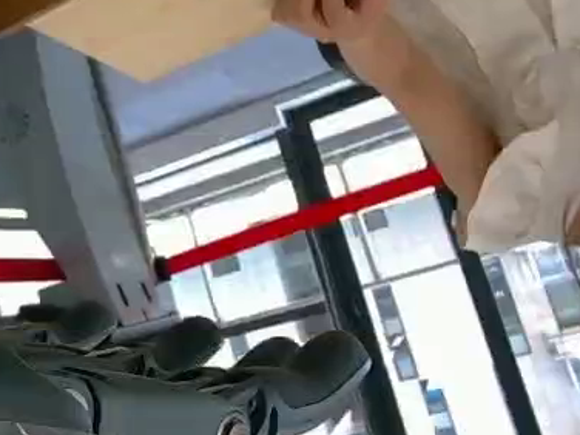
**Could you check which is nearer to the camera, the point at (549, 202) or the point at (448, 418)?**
The point at (549, 202)

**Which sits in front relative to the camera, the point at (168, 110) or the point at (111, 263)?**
The point at (111, 263)

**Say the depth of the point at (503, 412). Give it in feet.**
About 11.5 ft

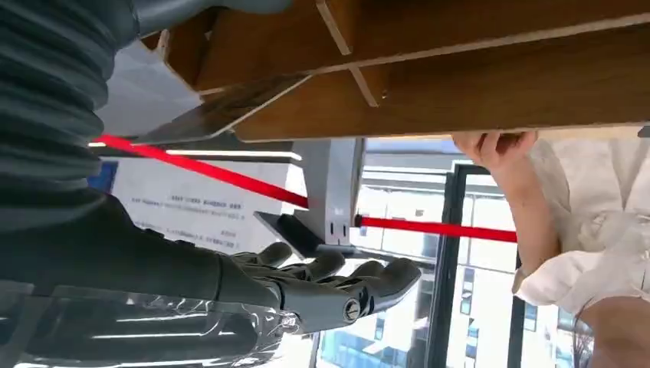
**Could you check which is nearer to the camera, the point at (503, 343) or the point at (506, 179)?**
The point at (506, 179)

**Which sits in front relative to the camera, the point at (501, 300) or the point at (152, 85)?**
The point at (152, 85)

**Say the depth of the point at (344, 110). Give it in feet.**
About 0.5 ft

